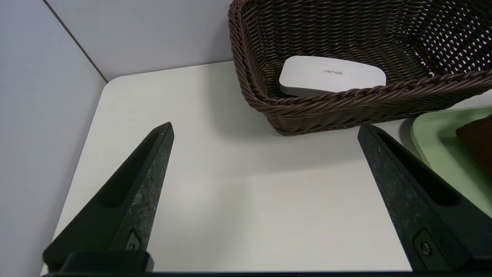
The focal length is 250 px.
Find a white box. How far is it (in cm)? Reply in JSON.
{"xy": [330, 75], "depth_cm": 30.8}
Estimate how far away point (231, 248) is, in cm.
25.2
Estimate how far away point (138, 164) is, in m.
0.090
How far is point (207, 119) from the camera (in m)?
0.350
